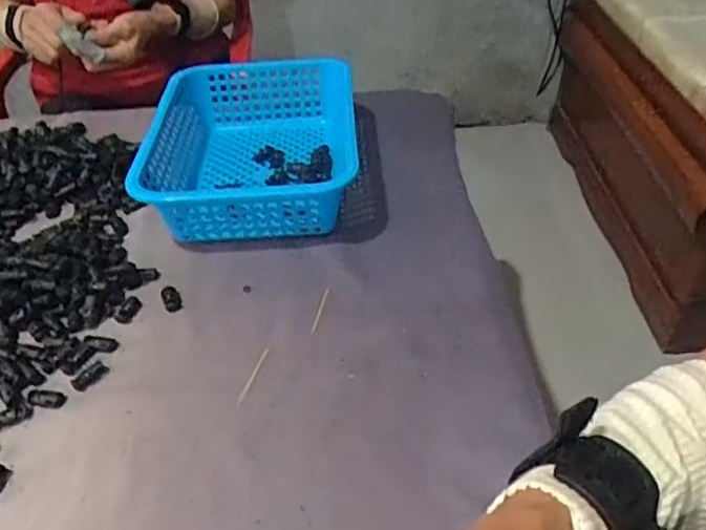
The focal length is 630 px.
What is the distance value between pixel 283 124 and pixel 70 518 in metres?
0.529

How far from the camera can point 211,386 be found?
499 millimetres

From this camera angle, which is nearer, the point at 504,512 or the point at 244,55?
the point at 504,512

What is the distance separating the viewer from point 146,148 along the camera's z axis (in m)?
0.634

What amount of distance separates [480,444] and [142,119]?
675mm

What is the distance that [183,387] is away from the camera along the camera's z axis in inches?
19.64

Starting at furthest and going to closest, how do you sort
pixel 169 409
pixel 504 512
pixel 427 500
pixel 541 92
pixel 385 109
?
1. pixel 541 92
2. pixel 385 109
3. pixel 169 409
4. pixel 427 500
5. pixel 504 512

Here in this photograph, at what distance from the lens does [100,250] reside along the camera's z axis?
2.041 feet

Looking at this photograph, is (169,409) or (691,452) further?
(169,409)

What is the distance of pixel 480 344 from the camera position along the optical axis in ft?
1.765

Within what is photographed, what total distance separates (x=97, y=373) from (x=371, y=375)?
0.742 ft

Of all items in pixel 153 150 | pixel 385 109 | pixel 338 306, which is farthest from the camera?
pixel 385 109

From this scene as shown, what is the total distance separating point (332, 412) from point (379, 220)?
0.254 meters

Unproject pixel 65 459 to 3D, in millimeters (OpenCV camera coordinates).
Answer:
(-211, 142, 460)

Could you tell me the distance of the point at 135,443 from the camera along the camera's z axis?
0.467m

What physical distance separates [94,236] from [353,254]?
26.6 cm

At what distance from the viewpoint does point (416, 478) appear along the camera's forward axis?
17.13 inches

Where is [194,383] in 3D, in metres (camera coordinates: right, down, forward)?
(-0.127, 0.095, 0.502)

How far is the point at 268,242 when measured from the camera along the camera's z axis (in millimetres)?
641

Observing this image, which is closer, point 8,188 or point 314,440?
point 314,440

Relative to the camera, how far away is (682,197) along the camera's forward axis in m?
1.029

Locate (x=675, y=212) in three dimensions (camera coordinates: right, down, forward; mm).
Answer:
(532, -87, 1037)

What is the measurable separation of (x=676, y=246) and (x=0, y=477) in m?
1.009
